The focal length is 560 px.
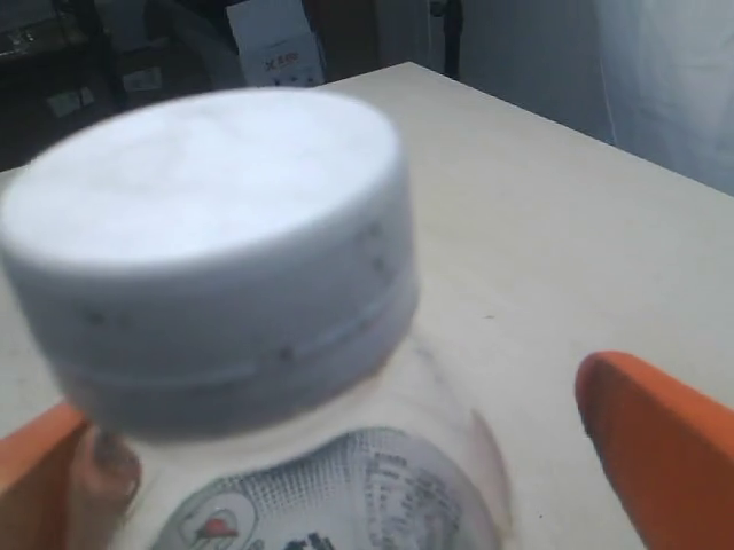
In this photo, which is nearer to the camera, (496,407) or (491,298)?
(496,407)

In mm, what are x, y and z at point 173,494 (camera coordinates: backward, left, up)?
(-73, 25, -31)

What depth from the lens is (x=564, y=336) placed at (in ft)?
1.15

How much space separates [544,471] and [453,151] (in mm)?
525

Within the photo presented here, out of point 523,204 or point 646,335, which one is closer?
point 646,335

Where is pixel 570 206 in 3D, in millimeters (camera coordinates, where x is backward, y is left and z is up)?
(-473, -171, 37)

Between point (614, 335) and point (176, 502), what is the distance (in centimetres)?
32.9

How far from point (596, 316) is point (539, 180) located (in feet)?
0.61

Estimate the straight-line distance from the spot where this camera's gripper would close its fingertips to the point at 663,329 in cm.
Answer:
29.3

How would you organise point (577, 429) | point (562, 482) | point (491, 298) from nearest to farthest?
point (562, 482), point (577, 429), point (491, 298)

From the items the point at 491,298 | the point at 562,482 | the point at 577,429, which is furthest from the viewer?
the point at 491,298

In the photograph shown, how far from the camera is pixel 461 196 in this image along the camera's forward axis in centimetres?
50.1

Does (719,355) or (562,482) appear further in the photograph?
(719,355)

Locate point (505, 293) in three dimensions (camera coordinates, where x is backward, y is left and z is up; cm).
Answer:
(-38.7, -9.5, -3.0)

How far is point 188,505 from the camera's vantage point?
0.07 m

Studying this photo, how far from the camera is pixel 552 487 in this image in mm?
71

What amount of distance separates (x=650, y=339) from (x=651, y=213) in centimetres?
15.2

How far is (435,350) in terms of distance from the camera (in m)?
0.35

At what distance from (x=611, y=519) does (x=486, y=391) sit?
1.46 inches

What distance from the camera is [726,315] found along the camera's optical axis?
35.7cm

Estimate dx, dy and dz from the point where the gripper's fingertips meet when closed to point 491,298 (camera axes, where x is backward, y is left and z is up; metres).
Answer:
(-0.265, -0.084, 0.001)

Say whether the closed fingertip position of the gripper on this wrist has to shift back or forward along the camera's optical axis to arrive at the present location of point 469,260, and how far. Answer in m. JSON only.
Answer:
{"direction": "forward", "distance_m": 0.302}

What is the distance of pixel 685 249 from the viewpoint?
1.366ft

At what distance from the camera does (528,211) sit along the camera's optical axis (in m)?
0.47

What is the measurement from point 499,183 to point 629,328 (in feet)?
0.66

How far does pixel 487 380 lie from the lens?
103 millimetres

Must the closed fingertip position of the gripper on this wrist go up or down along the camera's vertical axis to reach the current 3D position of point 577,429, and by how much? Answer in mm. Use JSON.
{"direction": "down", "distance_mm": 58}
